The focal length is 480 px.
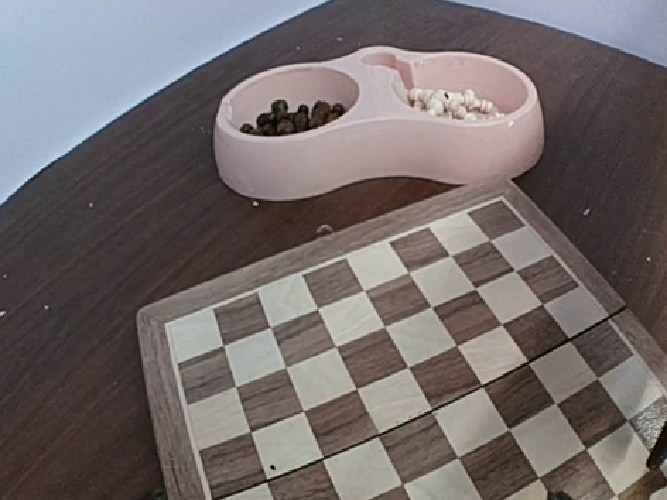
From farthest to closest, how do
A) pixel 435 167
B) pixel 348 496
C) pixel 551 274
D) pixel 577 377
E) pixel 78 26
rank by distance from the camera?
1. pixel 78 26
2. pixel 435 167
3. pixel 551 274
4. pixel 577 377
5. pixel 348 496

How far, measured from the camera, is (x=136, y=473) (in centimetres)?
25.0

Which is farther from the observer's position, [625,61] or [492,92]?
[625,61]

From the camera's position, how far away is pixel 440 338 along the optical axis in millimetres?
261

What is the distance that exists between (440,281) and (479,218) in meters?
0.064

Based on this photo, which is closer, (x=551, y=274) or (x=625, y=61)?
(x=551, y=274)

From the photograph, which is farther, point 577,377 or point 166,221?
point 166,221

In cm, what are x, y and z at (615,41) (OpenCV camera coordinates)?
(40.1, -30.8, 56.1)

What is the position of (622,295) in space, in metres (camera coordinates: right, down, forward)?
(0.201, 0.030, 0.289)

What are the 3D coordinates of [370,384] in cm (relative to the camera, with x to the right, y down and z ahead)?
(2.0, 7.2, 24.8)

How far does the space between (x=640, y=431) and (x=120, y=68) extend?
0.649m

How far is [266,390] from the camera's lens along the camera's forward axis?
9.95 inches

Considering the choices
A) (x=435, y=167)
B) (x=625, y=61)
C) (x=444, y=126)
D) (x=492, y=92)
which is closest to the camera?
(x=444, y=126)

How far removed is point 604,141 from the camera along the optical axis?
405 millimetres

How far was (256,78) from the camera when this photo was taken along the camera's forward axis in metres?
0.445

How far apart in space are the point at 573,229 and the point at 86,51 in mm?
564

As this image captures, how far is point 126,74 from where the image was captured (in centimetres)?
55.6

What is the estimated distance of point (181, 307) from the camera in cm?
30.0

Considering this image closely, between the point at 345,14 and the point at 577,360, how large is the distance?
624 mm

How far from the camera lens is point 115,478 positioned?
0.248 meters

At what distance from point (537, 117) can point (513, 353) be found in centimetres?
22.9

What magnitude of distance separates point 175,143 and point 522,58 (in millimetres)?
421

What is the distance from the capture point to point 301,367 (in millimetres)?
260
